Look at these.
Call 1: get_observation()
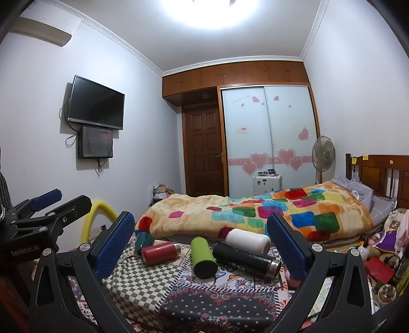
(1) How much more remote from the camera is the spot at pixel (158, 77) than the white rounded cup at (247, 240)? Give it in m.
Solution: 1.99 metres
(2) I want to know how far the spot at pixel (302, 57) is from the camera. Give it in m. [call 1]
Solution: 1.69 metres
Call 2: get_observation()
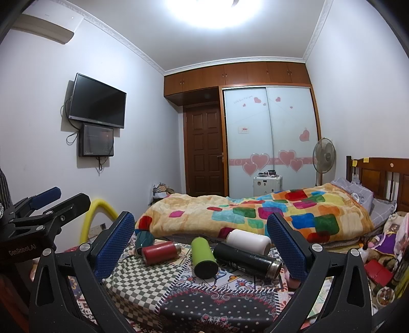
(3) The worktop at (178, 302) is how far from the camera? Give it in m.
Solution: 0.26 metres
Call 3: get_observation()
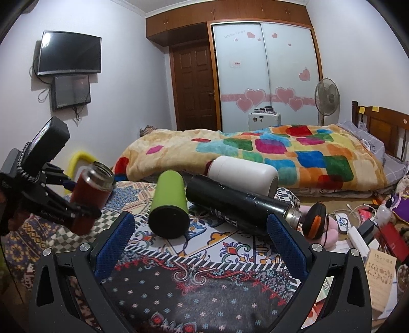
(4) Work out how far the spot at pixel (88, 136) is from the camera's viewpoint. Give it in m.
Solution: 1.20 metres
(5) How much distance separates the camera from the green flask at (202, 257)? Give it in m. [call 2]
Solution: 0.37 metres
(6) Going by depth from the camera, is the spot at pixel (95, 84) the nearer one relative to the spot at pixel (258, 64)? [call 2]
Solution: Yes
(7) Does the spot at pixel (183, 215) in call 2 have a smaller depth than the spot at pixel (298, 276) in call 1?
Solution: No
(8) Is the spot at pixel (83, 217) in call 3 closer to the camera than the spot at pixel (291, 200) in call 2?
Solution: Yes
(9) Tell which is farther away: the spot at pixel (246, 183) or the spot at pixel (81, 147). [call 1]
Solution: The spot at pixel (246, 183)
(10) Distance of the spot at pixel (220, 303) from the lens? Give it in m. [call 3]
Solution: 0.13 metres
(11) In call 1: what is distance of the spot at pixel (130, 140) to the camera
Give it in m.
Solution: 1.81 metres
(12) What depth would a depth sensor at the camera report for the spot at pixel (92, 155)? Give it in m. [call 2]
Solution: 1.17 metres
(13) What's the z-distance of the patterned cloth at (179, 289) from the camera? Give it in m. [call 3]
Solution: 0.15 metres
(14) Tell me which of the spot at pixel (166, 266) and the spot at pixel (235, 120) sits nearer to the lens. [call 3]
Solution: The spot at pixel (166, 266)
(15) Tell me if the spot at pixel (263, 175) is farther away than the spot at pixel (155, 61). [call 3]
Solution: No
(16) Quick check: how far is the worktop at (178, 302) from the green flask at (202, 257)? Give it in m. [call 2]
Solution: 0.14 metres
